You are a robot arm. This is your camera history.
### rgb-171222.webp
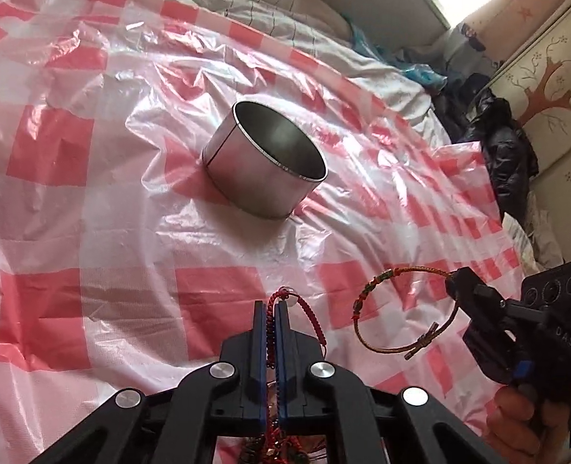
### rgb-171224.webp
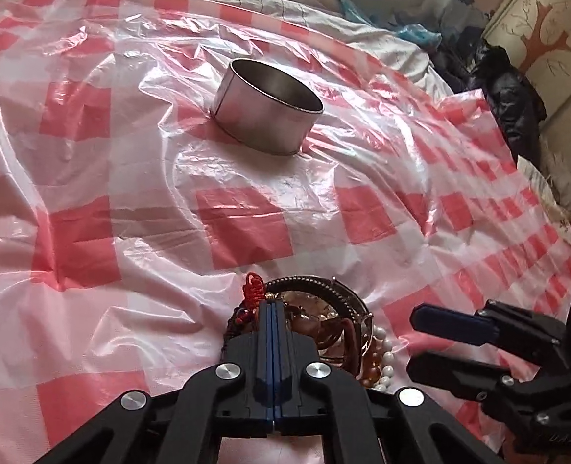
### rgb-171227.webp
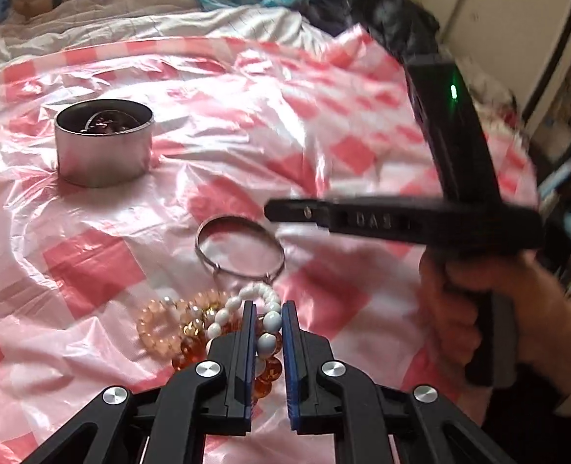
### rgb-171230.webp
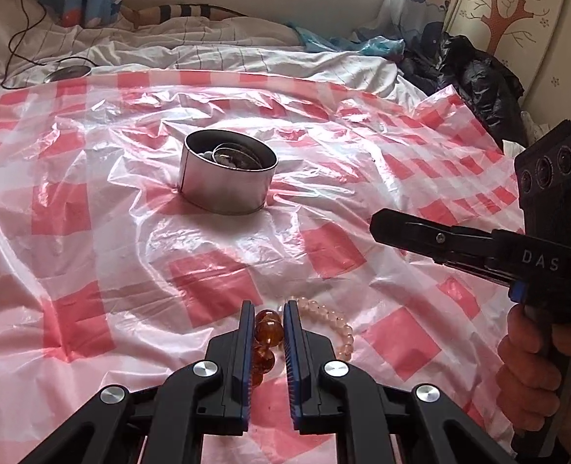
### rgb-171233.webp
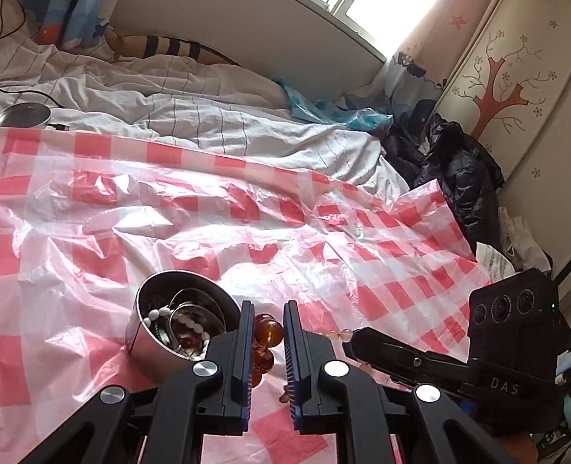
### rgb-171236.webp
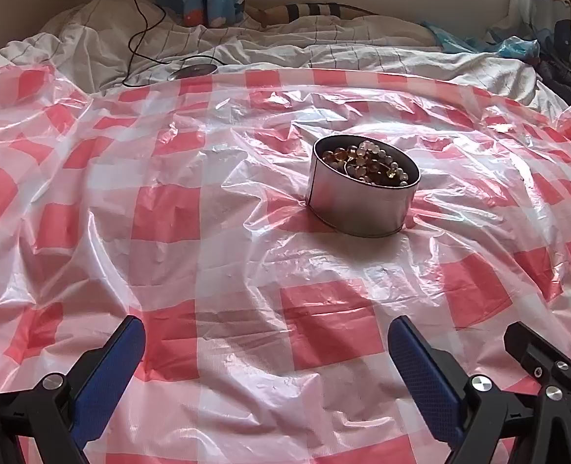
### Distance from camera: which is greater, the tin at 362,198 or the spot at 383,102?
The spot at 383,102

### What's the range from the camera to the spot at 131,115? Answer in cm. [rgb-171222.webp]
19.2 cm

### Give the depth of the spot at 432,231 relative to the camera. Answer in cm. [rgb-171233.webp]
78.2 cm

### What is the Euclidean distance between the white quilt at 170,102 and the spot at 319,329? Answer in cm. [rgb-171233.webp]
55.2 cm

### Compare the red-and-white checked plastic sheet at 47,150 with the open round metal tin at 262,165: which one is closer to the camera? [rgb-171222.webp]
The red-and-white checked plastic sheet

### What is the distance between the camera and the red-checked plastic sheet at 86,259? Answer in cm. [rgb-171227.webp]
16.5 cm

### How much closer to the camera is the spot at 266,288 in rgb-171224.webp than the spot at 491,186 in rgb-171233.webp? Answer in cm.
74.6 cm

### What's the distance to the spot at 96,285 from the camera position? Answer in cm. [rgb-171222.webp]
13.3 cm

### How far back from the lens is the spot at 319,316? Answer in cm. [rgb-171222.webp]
21.4 cm

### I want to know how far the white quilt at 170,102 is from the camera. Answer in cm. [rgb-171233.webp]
58.4 cm

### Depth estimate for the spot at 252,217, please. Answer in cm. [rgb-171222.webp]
23.6 cm

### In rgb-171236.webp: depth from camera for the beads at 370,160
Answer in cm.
25.4 cm

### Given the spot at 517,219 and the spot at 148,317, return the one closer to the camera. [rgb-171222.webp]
The spot at 148,317

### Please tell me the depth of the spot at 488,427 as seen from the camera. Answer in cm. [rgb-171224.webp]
18.0 cm

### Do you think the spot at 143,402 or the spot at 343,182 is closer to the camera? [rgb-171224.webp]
The spot at 143,402

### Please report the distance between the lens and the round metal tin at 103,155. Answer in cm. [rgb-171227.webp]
20.8 cm

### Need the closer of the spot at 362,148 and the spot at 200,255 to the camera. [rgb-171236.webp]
The spot at 200,255

